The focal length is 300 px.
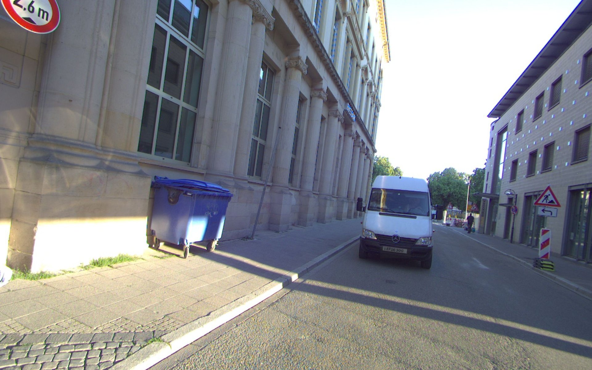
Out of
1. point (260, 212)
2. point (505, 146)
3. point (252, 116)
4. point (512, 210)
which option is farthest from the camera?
point (505, 146)

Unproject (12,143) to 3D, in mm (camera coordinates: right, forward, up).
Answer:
(-3483, 3723, 589)

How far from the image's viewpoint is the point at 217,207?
593cm

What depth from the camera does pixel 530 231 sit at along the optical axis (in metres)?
18.9

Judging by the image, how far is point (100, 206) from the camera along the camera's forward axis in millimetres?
4328

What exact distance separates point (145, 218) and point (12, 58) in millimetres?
2585

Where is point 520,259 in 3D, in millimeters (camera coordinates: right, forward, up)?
(9540, 12977, -2713)

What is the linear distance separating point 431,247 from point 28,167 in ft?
25.5

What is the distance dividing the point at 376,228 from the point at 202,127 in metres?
4.96

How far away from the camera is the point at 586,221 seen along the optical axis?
527 inches

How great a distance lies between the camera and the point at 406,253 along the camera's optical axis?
24.1ft

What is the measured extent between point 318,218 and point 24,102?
44.2 ft

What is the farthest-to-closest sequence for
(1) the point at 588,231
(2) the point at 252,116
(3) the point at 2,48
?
(1) the point at 588,231
(2) the point at 252,116
(3) the point at 2,48

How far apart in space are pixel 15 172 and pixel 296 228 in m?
9.40

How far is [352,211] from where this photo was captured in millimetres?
23738

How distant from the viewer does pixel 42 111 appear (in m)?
3.86

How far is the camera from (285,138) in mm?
10794

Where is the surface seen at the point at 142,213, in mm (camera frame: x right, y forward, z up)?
(-2553, 5035, -329)

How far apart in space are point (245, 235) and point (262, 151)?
137 inches

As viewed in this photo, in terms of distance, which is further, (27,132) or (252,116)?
(252,116)

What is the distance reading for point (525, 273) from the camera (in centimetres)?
985

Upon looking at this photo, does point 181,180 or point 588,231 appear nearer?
point 181,180

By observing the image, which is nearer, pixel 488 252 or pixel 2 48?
pixel 2 48
